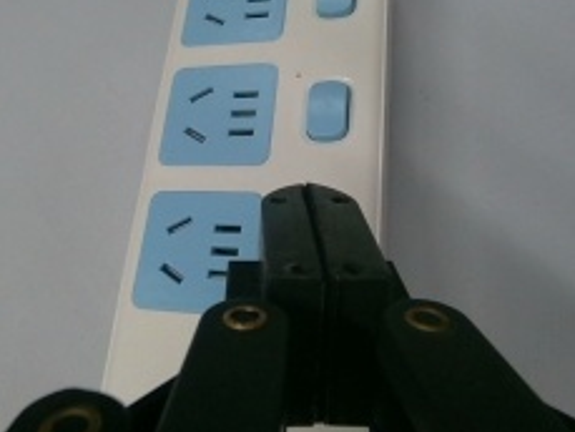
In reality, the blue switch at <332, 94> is 11 mm wide.
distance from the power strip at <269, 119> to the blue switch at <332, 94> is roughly 19 mm
